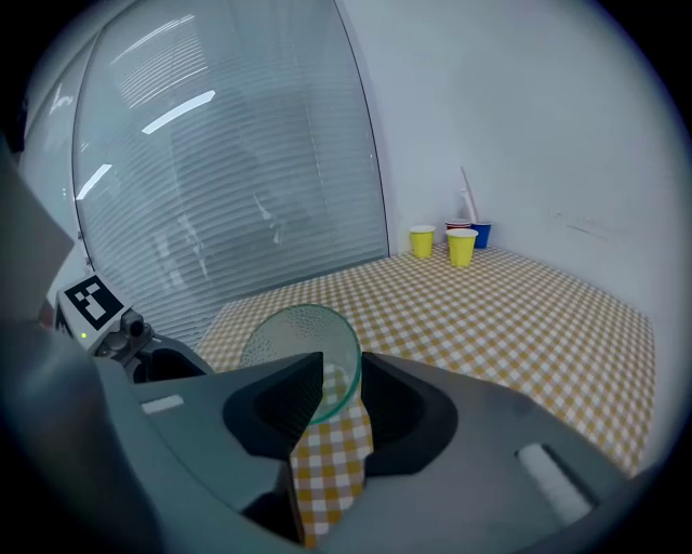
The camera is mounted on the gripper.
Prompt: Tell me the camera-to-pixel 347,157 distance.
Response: 369 millimeters.

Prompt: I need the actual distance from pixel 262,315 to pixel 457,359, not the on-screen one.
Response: 356 millimeters.

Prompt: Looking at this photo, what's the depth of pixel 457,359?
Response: 159 millimeters.

